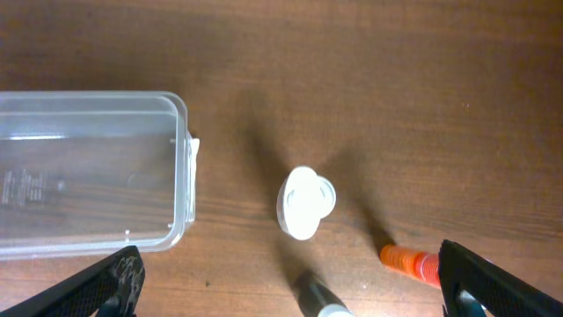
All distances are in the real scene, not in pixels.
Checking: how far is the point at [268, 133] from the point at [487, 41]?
approx. 34.5 centimeters
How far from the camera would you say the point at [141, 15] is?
approx. 37.2 centimeters
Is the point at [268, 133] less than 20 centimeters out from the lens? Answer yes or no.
no
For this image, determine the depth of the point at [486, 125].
approx. 37.8 centimeters
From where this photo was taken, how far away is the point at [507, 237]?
approx. 34.9 centimeters
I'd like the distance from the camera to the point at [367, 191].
approx. 34.7 centimeters
